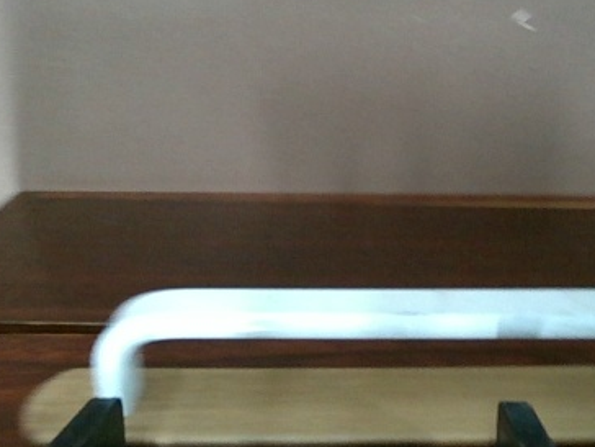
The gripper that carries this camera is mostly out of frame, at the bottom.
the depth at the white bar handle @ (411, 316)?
Maybe 15.1 centimetres.
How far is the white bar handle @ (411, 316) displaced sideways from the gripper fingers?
2.5 centimetres to the right or so.
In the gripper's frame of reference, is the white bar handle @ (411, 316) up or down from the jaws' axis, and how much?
I'd say 3.4 centimetres up.
